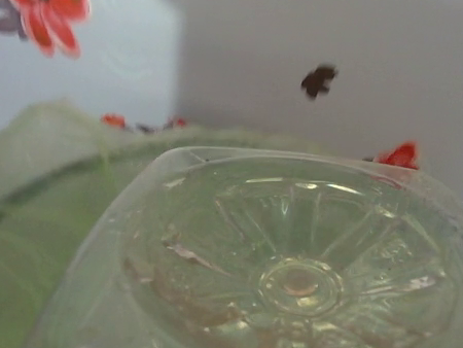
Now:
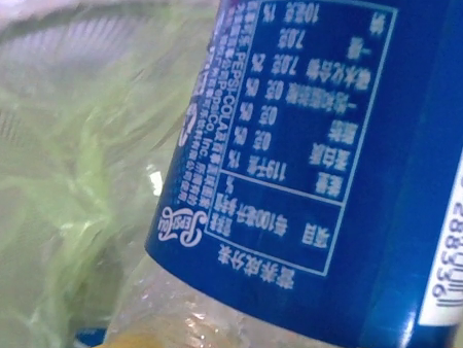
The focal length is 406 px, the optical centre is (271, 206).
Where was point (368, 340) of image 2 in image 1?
moved
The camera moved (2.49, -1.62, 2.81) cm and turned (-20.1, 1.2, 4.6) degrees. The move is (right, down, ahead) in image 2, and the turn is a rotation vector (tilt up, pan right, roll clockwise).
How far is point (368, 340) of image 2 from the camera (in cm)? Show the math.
Same point in image 1: it moved, so can't triangulate
Depth by eye ≈ 6.0 cm
